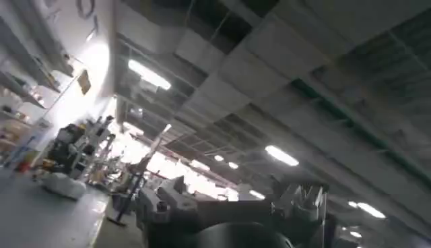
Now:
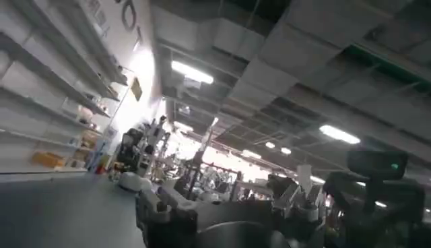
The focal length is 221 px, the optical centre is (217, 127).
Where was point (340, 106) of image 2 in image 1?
[285, 130]
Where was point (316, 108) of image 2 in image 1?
[264, 129]
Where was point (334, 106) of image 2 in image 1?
[280, 130]
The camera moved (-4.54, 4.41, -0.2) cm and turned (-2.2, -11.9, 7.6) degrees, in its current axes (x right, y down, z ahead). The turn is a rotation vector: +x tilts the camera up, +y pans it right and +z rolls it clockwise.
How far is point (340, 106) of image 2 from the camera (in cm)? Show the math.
In image 1: (285, 130)
Lens distortion: small
Without the rotation = (285, 130) rotated by (2.2, 11.9, -7.6) degrees = (339, 108)
Parallax in y = 108 - 106 = 2 px, too small to triangulate
Estimated depth ≈ 424.6 cm
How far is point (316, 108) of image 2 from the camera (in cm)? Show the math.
In image 1: (264, 129)
Lens distortion: small
Without the rotation = (264, 129) rotated by (2.2, 11.9, -7.6) degrees = (314, 110)
Parallax in x = 314 - 316 = -2 px, too small to triangulate
Estimated depth ≈ 419.6 cm
